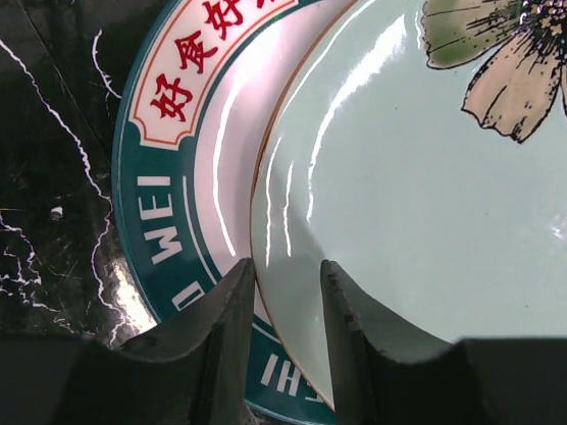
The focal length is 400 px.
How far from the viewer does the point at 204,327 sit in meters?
0.084

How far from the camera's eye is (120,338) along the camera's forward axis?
174 mm

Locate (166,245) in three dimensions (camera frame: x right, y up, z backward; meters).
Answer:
(-0.042, -0.012, -0.146)

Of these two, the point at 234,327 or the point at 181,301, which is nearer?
the point at 234,327

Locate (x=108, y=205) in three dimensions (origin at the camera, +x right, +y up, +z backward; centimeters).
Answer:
(-7.3, 0.3, -16.8)

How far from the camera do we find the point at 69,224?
166mm

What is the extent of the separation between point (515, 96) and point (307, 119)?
74 millimetres

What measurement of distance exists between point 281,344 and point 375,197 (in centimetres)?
6.8

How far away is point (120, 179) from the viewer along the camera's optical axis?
136 millimetres

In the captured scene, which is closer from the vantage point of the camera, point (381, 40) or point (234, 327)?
point (234, 327)

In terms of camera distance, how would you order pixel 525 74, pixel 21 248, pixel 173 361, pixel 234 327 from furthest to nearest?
pixel 21 248, pixel 525 74, pixel 234 327, pixel 173 361

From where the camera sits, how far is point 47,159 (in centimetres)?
16.2

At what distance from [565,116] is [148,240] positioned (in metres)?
0.155

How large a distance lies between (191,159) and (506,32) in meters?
0.120

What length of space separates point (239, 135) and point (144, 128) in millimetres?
34

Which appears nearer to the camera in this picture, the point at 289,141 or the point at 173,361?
the point at 173,361

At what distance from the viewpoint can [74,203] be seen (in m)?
0.166

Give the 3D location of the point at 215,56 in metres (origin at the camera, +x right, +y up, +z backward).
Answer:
(-0.024, 0.056, -0.145)

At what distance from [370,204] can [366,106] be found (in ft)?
0.116

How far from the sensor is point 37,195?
163mm

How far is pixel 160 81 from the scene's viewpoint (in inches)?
5.40

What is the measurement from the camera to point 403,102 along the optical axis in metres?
0.142

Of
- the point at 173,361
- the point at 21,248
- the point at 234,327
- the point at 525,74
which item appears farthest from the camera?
the point at 21,248
